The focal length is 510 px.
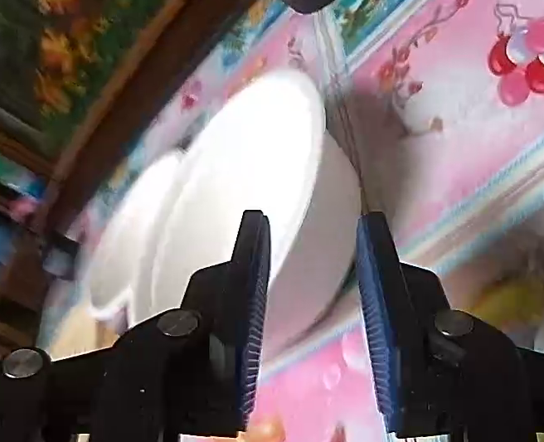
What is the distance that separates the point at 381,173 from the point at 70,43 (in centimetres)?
128.3

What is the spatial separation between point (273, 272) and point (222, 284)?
0.248ft

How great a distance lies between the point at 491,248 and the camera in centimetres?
16.6

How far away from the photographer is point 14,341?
2.198 metres

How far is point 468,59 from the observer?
8.26 inches

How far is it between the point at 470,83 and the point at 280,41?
235 millimetres

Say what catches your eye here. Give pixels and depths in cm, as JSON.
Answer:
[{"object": "white bowls", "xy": [234, 178], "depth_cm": 28.6}]

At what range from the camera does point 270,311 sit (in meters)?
0.189

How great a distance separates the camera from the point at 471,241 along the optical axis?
0.174 meters

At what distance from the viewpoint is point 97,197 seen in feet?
2.344

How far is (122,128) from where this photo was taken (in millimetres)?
1421

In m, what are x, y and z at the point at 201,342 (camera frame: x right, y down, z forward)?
(-0.012, 0.020, 0.083)

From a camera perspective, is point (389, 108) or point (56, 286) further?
point (56, 286)

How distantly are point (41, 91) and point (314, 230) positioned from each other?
1.479 meters

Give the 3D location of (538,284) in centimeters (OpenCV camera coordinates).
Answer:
(8.2, 2.3, 14.4)

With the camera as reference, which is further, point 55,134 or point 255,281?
point 55,134

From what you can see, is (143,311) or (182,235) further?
(182,235)

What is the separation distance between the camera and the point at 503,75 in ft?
0.617
